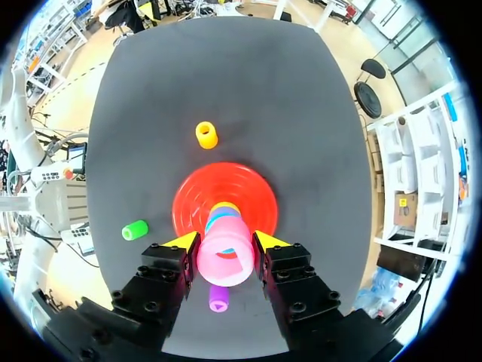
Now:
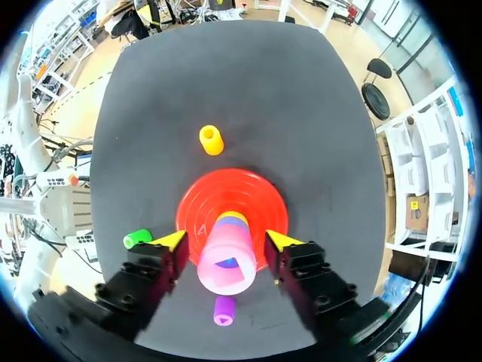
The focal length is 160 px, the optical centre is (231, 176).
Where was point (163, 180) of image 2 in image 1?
[159, 173]
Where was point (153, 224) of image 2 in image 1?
[149, 215]
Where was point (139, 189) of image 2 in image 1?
[136, 182]
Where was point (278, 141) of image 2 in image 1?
[269, 137]
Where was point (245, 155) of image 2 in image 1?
[238, 150]
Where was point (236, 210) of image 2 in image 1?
[229, 201]
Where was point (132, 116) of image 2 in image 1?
[128, 110]
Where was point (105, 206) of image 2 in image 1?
[102, 199]
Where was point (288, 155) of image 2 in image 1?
[278, 151]
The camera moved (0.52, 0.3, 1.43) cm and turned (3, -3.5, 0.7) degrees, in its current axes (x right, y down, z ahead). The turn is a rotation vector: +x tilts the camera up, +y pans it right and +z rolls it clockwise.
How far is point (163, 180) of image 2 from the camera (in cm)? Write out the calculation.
Match in image 1: (159, 173)
Lens distortion: too large to triangulate
Estimated depth ≈ 25.3 cm
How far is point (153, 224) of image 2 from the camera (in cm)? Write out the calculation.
Match in image 1: (149, 215)
Lens distortion: too large to triangulate
Estimated depth ≈ 24.4 cm
